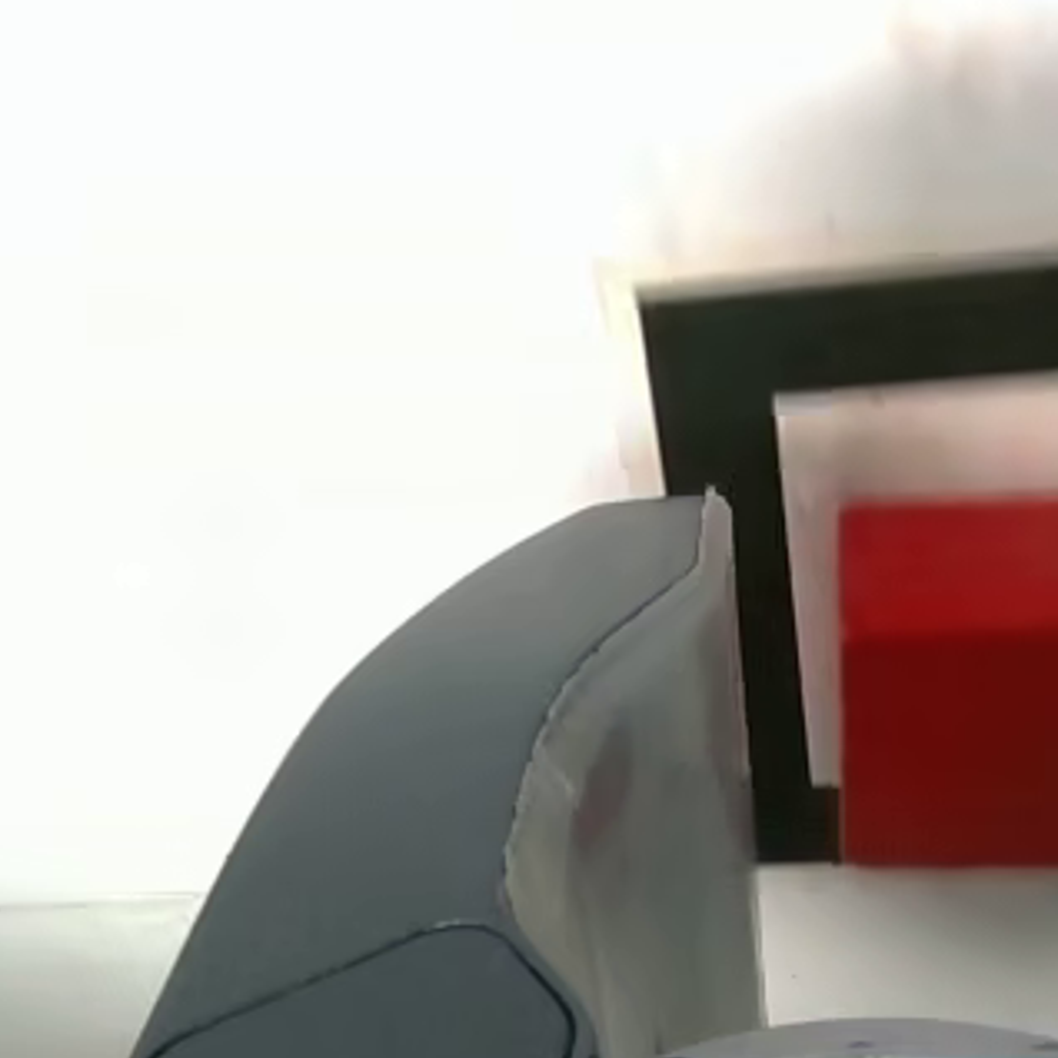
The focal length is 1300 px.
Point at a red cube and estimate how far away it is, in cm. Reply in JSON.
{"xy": [996, 613], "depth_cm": 17.0}
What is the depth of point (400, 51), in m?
0.171
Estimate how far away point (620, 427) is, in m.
0.196
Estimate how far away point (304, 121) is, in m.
0.177
